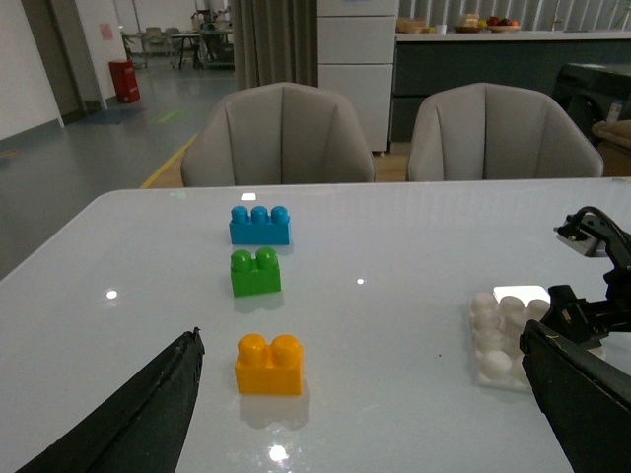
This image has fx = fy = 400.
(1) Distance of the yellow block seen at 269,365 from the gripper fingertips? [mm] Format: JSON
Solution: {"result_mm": 288}
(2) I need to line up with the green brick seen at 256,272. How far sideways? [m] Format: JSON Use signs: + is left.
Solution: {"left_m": 0.084}
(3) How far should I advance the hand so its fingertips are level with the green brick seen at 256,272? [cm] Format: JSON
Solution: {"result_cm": 34.7}
